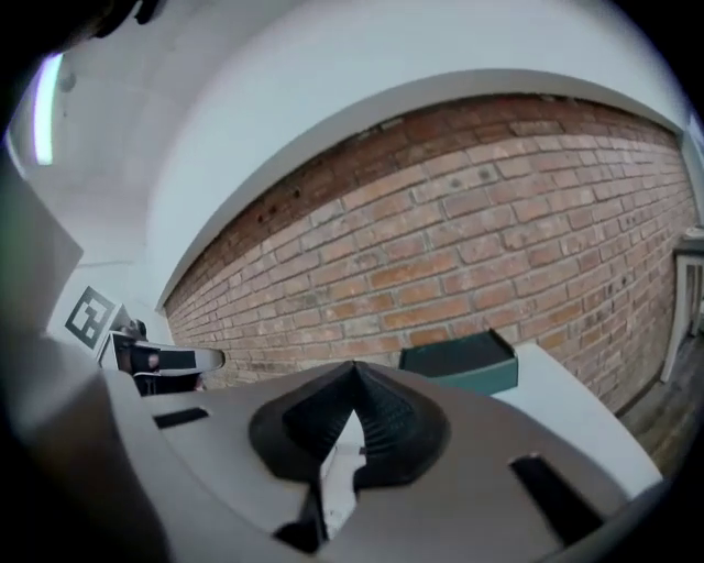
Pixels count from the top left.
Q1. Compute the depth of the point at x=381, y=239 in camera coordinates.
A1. around 44 cm

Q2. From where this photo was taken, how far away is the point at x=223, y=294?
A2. around 74 cm

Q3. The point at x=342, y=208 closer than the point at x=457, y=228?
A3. nope

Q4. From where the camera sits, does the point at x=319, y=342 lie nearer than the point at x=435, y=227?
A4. nope

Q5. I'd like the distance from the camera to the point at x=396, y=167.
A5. around 40 cm

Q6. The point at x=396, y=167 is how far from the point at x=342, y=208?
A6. around 19 cm

